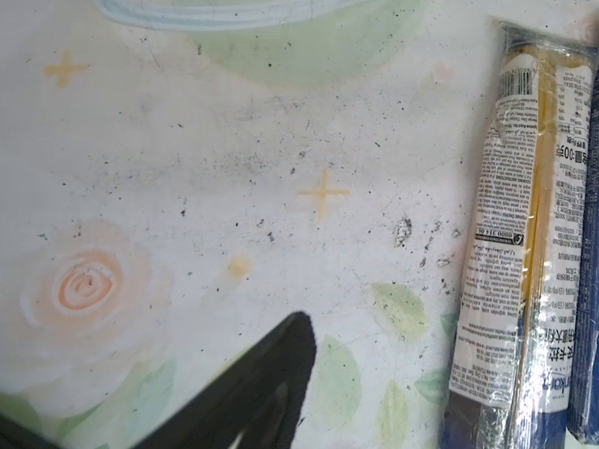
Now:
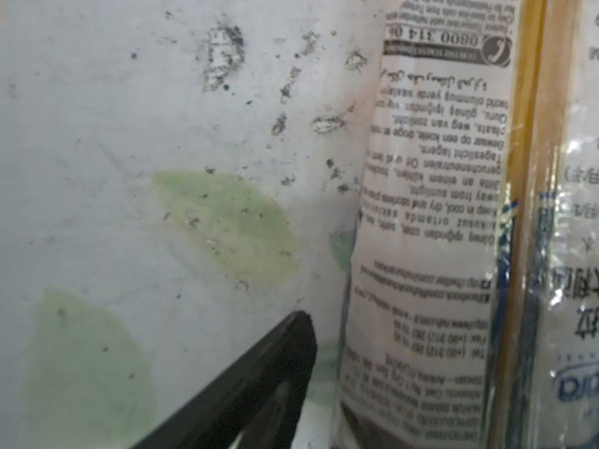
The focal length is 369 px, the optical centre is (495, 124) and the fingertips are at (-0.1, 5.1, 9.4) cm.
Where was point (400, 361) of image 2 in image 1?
[478, 367]
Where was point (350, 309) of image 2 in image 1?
[455, 346]
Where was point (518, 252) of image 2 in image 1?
[526, 321]
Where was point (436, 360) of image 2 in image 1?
[494, 365]
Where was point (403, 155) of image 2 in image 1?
[483, 279]
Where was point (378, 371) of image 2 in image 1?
[469, 372]
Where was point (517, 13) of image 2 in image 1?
[526, 225]
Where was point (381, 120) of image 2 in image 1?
[474, 265]
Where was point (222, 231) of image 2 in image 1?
[396, 311]
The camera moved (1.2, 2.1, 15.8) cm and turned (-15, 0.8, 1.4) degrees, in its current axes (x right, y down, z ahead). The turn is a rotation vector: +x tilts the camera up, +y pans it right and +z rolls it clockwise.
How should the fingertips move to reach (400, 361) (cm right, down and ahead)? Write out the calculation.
Match in image 1: (478, 367)
Lens distortion: small, but non-square pixels can throw off triangulation
Depth by eye ≈ 8.7 cm
Right of the camera ≈ -2.2 cm
Down from the camera ≈ 5.2 cm
Offset = (right, down, depth) - fingertips = (-2.2, 5.2, 8.7) - (-0.1, 5.1, 9.4) = (-2.1, 0.1, -0.7) cm
Would closing now pinch that exact spot? maybe
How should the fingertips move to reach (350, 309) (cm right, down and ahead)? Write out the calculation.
Match in image 1: (455, 346)
Lens distortion: small
With the camera's turn undone = (455, 346) rotated by (15, -0.8, -1.4) degrees = (458, 231)
Shift in x = 458 - 350 = 108 px
Pixels from centre = 458 - 495 = -37 px
Depth = (focal length × move right - pixels from centre × move ahead) / shift = (369 × 1.2 - (-37) × 15.8) / 108 = (442.8 - (-584.6)) / 108 = 1027.4 / 108 = 9.5 cm
Right of the camera ≈ -3.8 cm
Down from the camera ≈ 4.5 cm
Offset = (right, down, depth) - fingertips = (-3.8, 4.5, 9.5) - (-0.1, 5.1, 9.4) = (-3.7, -0.6, 0.1) cm
Would closing now pinch that exact spot? maybe
